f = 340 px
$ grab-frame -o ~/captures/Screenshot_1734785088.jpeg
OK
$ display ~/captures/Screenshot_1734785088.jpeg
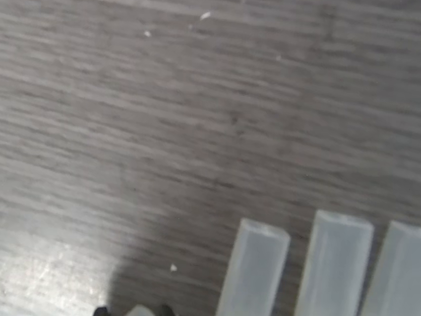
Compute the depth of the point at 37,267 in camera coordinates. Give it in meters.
0.097
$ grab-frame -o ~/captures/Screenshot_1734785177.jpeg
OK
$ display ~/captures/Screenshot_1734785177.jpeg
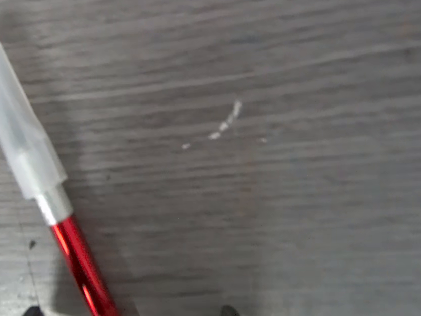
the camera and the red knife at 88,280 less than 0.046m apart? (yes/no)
No.
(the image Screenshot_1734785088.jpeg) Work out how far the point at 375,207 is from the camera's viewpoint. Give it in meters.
0.094
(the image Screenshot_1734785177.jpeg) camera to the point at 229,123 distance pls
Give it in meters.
0.095
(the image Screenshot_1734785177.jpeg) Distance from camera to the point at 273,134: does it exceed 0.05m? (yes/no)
Yes.
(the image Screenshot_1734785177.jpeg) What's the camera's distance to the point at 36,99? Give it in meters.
0.088
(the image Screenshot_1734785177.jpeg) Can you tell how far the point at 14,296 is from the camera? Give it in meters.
0.098
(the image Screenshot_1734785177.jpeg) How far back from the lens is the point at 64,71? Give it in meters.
0.088
